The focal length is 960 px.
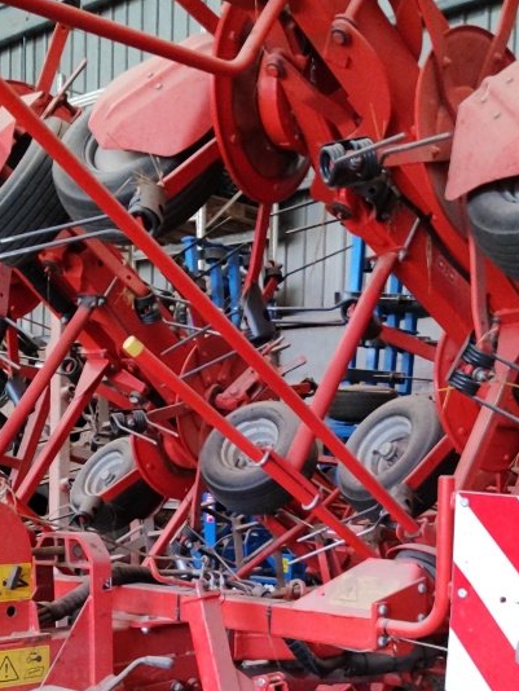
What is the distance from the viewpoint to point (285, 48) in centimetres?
283

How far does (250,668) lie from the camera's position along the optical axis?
2.41 meters

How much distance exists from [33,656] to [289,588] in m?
1.00

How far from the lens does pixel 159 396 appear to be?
14.4ft

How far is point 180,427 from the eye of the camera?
14.3ft

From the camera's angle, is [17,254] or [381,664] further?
[17,254]

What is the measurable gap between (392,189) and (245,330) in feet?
4.80

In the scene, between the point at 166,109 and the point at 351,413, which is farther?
the point at 351,413

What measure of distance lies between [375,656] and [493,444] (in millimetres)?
790

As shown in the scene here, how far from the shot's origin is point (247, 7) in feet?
9.09

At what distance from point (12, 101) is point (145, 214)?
0.98 meters

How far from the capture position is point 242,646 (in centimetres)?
230

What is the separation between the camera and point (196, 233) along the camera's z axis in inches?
298

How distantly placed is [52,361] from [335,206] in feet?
4.17

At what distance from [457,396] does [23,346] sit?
10.2 ft

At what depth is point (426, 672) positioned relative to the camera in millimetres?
2712

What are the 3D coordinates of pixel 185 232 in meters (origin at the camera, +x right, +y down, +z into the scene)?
(-0.59, -0.87, 8.09)

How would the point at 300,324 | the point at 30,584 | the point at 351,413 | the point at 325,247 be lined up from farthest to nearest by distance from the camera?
the point at 325,247 → the point at 300,324 → the point at 351,413 → the point at 30,584

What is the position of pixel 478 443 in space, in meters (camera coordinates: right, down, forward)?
(0.63, 0.28, 2.75)

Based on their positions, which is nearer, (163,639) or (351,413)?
(163,639)

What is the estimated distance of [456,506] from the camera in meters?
1.92

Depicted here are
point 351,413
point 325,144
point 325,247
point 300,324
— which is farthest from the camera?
point 325,247

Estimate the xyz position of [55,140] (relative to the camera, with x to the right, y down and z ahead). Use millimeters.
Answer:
(-418, -405, 2100)
